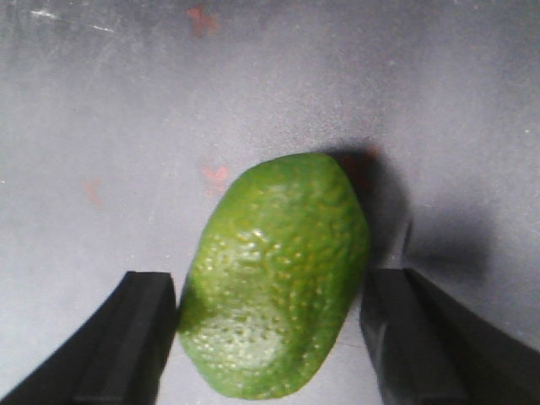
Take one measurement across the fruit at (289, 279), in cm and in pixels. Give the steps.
Physical span ≈ 4.5 cm
Opposite edges: (198, 247), (350, 301)
Span in the image = √((350 - 198)² + (301 - 247)²) = 161 px
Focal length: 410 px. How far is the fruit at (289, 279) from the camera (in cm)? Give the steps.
Depth = focal length × physical span / span in the image = 410 × 4.5 / 161 = 11.5 cm
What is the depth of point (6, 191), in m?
0.23
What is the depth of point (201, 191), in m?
0.18
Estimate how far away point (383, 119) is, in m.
0.14
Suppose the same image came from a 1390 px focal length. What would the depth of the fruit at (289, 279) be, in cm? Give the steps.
Depth = focal length × physical span / span in the image = 1390 × 4.5 / 161 = 38.9 cm
